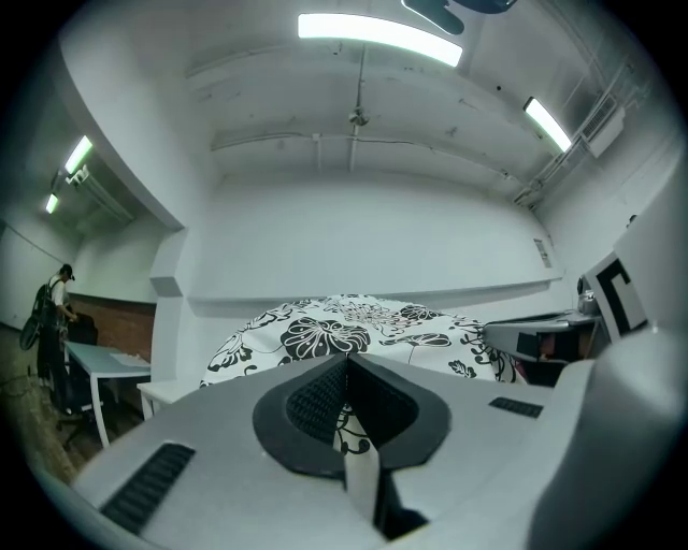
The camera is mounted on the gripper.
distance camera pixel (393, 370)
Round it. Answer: 6 cm
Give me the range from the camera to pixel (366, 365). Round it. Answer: 7 cm
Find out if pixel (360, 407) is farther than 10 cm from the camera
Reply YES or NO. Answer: NO
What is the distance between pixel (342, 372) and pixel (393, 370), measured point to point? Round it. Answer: 3 cm
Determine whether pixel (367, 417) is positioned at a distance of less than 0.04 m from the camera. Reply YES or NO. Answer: NO
